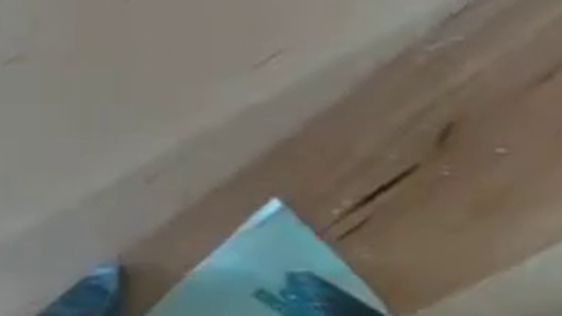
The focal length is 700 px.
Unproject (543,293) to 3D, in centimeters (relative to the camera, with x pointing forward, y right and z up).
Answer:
(12.0, 4.1, -2.2)

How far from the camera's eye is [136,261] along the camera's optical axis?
10.3 cm

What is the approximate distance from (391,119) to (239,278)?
32 millimetres

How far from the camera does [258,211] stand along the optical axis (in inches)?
4.11

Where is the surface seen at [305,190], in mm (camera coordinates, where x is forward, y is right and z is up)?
(105, 3, -5)

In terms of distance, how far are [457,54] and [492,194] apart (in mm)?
23

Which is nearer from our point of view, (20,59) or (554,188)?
(20,59)

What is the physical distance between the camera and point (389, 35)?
0.100 metres

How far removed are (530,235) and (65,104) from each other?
74 mm

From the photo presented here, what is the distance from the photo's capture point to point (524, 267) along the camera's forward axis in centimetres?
11.7

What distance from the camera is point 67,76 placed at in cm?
9.2

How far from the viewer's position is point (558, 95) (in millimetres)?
108

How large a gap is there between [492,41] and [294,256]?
0.041m

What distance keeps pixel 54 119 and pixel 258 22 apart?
0.031 metres

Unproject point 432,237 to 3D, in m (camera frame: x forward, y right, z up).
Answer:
(0.112, 0.022, -0.012)

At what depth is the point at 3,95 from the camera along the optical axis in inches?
3.56

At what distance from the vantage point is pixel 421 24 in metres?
0.100

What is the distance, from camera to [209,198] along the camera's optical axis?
0.335 feet

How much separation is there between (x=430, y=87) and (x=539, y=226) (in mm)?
30

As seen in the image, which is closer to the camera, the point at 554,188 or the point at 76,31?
the point at 76,31
